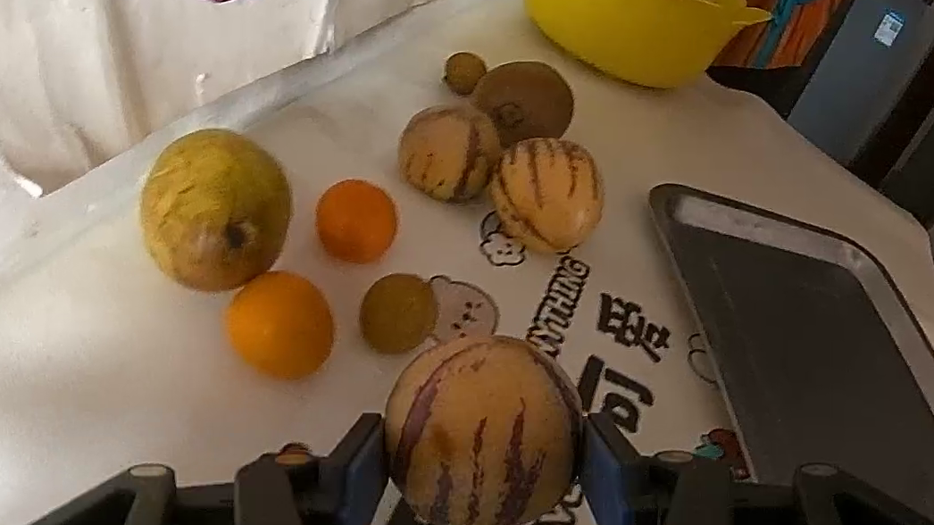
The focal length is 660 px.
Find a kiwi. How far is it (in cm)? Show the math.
Location: (399, 305)
Endpoints: (398, 273), (398, 354)
Size in pixels = 354 - 273 = 81 px
Real size ~ 2.8 cm
Distance from the camera = focal length * real size / size in pixels = 660 * 2.8 / 81 = 22.8 cm
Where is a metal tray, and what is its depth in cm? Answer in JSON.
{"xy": [826, 366], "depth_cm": 32.9}
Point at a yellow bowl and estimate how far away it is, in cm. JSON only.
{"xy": [637, 31], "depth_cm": 46.4}
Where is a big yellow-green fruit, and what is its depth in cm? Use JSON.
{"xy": [216, 201], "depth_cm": 18.8}
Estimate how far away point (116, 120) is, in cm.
18.4
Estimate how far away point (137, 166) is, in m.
0.236
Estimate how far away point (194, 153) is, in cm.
19.8
